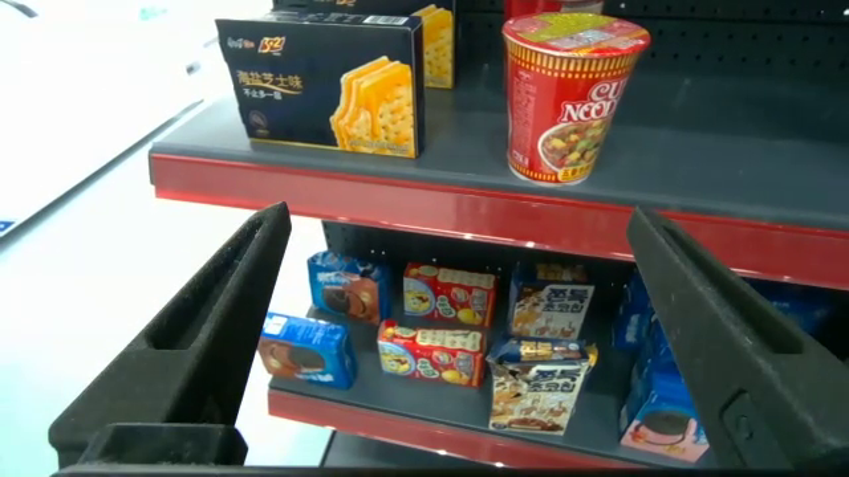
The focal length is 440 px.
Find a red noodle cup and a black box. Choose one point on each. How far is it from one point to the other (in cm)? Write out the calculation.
Red noodle cup: pixel (573, 51), depth: about 27.4 cm
Black box: pixel (325, 66), depth: about 34.5 cm
Gap in the image plane: about 17.5 cm
Depth gap = 34.5 - 27.4 = 7.1 cm
Total distance = sqrt(gap in the image plane^2 + depth gap^2) = sqrt(17.5^2 + 7.1^2) = 18.9 cm
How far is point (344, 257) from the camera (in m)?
0.711
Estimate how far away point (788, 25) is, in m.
0.470
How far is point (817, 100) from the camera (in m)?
0.449
